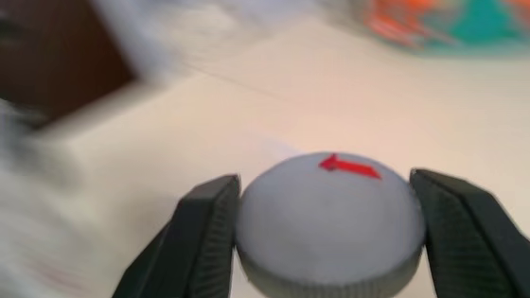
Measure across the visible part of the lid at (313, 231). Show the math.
Physical size ≈ 4.3 cm
Edge pixels: (236, 222), (423, 244)
Size in the image = sqrt((423 - 236)^2 + (244 - 222)^2) = 188 px
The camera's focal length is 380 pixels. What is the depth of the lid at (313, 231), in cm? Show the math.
Distance = focal length * physical size / size in the image = 380 * 4.3 / 188 = 8.7 cm
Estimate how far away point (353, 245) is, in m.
0.079
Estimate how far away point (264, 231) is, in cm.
8.5
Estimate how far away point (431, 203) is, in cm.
8.6
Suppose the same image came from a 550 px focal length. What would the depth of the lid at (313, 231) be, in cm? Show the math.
Distance = focal length * physical size / size in the image = 550 * 4.3 / 188 = 12.6 cm
